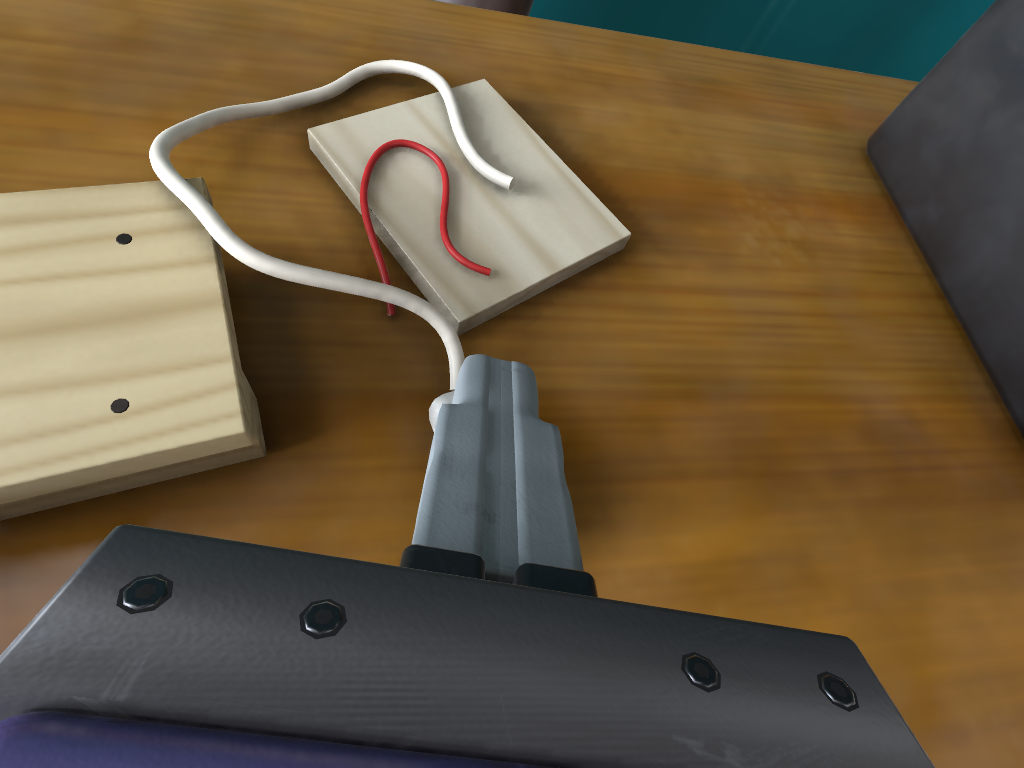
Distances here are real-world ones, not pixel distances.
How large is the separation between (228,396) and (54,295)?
5.3 cm

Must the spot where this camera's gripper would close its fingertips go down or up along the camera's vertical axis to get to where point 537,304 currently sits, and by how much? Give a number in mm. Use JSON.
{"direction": "up", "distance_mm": 36}

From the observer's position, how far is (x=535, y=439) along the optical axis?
11.4 cm

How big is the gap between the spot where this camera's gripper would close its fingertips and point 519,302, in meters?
0.062

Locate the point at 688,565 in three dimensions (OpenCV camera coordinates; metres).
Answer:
(0.057, 0.058, 0.171)

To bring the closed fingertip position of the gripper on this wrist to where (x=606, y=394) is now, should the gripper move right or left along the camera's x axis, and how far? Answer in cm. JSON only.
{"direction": "right", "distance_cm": 4.1}

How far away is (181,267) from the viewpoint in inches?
5.83

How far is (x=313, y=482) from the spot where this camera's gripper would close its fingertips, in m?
0.059

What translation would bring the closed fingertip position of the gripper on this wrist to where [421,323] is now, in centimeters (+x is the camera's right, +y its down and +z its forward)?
(-2.6, -2.7, 3.8)

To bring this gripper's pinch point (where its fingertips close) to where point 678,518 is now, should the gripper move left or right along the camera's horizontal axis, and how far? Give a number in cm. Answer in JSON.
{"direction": "right", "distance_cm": 6.2}

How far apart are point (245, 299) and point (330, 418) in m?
0.053

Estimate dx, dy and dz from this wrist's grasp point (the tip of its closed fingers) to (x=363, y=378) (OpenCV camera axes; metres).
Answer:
(-0.043, -0.007, 0.024)

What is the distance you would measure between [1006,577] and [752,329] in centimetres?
12.6

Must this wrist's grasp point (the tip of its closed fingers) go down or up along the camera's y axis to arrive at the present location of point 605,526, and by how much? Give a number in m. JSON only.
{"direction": "down", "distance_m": 0.041}

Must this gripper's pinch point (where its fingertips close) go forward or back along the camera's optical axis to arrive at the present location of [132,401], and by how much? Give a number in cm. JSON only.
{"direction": "back", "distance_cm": 2.4}

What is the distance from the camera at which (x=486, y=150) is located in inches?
8.84

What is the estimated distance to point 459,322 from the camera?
18.4 centimetres

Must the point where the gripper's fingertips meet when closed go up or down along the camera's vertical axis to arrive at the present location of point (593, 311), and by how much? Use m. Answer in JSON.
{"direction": "up", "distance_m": 0.033}

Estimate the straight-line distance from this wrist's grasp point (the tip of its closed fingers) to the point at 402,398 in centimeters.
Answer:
3.8

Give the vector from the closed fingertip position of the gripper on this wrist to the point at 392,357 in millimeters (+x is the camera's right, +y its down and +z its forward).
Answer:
(-35, -14, 29)
